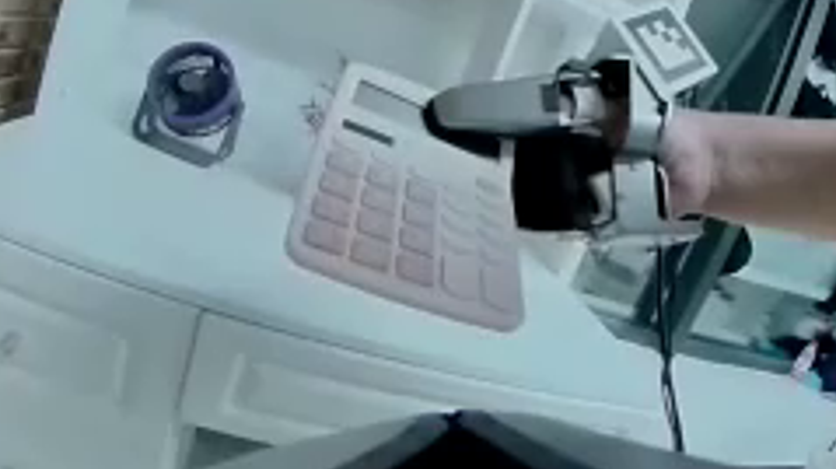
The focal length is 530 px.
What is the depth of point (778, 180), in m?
0.321
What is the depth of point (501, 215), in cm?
29.5
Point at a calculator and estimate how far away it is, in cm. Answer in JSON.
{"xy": [407, 211], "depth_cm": 26.6}
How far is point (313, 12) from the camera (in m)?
1.037
